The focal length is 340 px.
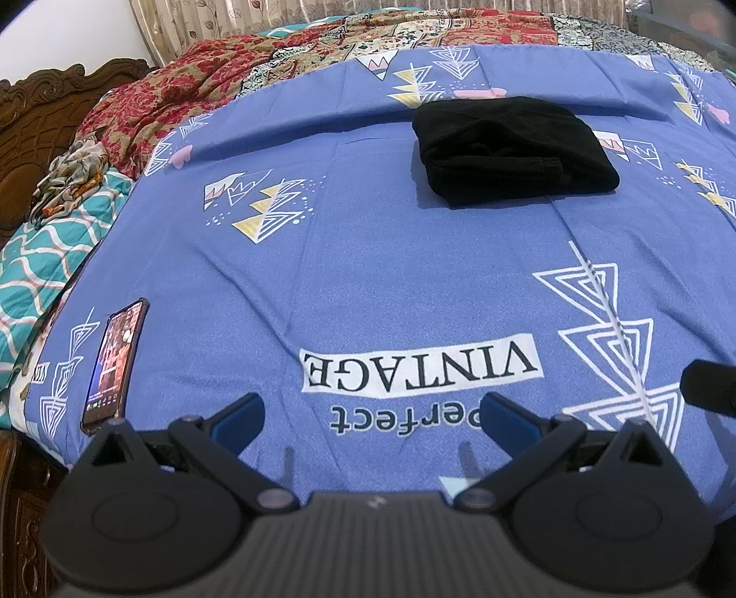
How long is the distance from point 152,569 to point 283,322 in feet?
0.81

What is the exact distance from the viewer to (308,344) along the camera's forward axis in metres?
0.26

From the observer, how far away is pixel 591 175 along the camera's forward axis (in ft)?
0.92

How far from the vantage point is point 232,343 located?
27.5 cm

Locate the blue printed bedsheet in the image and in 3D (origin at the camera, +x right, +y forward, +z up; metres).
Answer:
(368,275), at (-0.007, 0.292, 0.037)

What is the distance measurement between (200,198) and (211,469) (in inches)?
21.10

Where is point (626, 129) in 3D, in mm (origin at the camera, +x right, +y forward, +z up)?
(408, 389, 311)

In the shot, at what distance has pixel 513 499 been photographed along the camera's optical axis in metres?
0.06

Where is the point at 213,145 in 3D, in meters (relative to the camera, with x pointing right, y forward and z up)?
(-0.328, 0.573, 0.349)

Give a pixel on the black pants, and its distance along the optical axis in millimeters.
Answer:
(511,150), 289 millimeters

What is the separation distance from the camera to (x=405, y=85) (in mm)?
499

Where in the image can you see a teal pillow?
(41, 267)

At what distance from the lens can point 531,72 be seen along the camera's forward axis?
17.49 inches

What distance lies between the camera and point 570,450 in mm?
77

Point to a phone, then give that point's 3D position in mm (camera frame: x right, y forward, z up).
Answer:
(115, 363), at (-279, 289, -46)

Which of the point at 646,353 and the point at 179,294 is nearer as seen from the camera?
the point at 646,353

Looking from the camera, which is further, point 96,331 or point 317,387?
point 96,331

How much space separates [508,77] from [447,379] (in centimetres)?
53.9

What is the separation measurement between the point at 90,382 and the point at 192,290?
16.7cm

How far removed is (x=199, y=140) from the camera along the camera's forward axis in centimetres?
59.9
